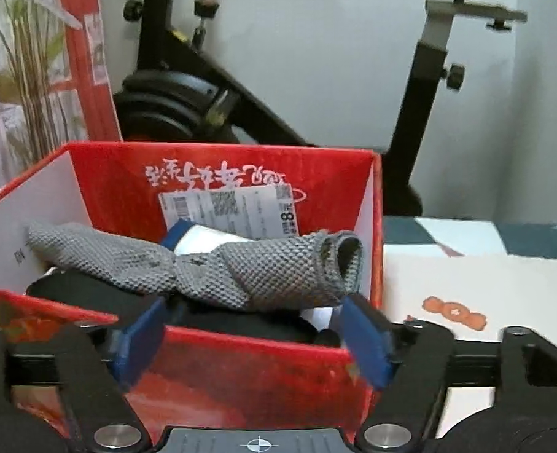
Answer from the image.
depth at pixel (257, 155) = 0.392 m
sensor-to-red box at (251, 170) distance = 0.400 m
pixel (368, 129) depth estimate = 1.195 m
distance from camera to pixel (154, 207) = 0.439 m
